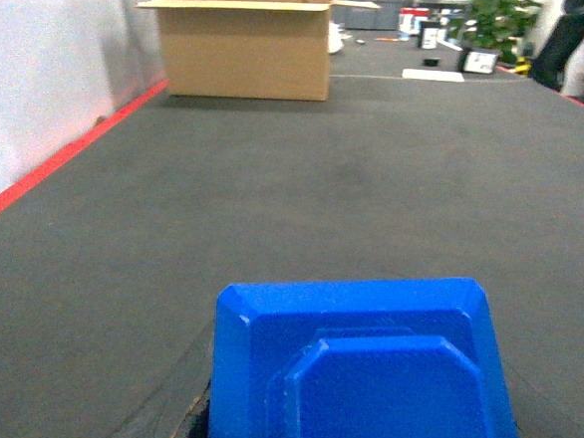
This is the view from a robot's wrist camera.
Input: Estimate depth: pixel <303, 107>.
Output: The camera sees pixel <303, 107> at a depth of 111.5 cm.
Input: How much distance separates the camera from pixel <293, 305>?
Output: In camera coordinates, pixel <293, 305> has a depth of 6.5 cm.
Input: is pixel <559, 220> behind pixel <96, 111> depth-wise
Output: no
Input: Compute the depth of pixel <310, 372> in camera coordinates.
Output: The image puts pixel <310, 372> at a depth of 5.8 cm.
